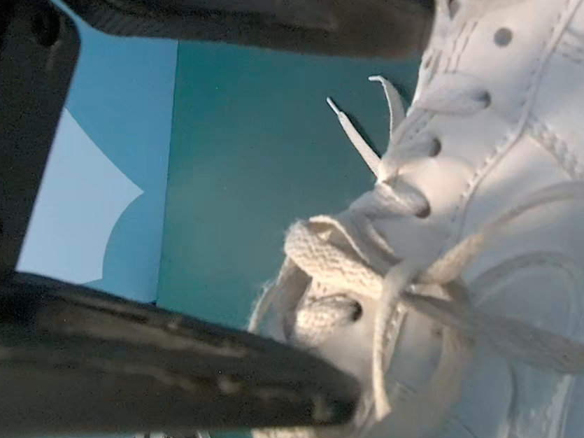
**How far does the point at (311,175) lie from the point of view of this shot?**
31.0 centimetres.

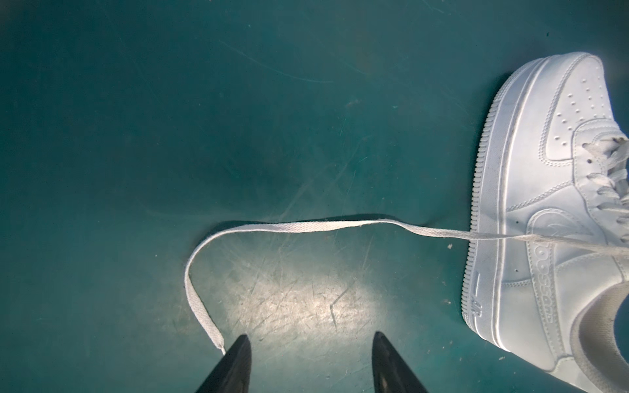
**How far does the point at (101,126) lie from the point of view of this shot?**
13.6 centimetres.

